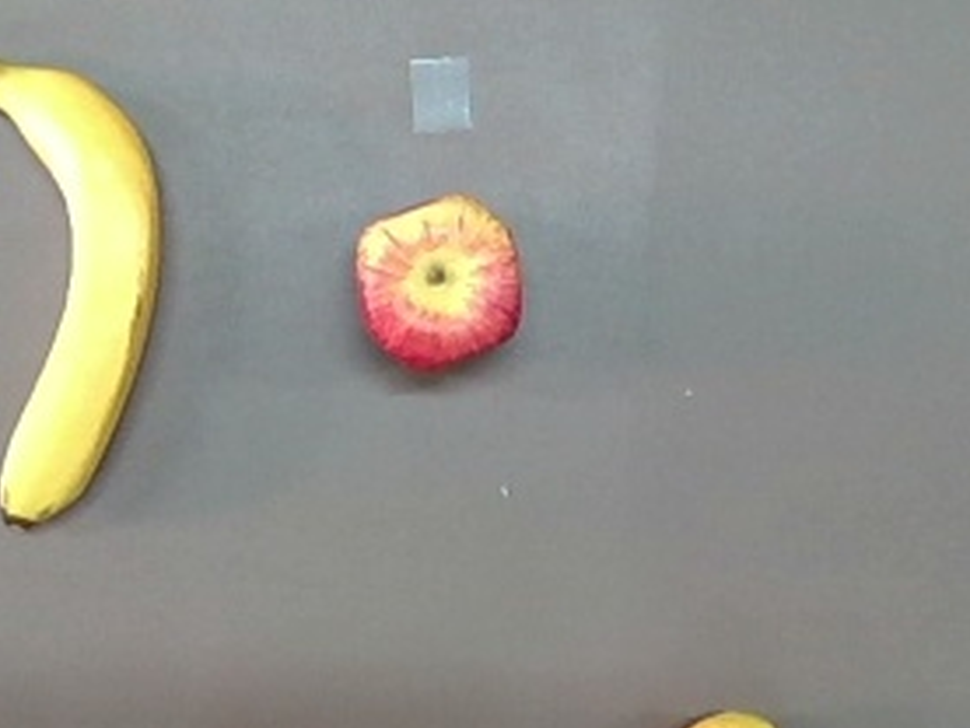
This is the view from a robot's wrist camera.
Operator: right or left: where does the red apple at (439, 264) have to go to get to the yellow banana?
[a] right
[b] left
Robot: [b]
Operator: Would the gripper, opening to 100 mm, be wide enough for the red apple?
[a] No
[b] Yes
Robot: [b]
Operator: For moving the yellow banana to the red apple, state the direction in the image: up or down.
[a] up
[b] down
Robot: [b]
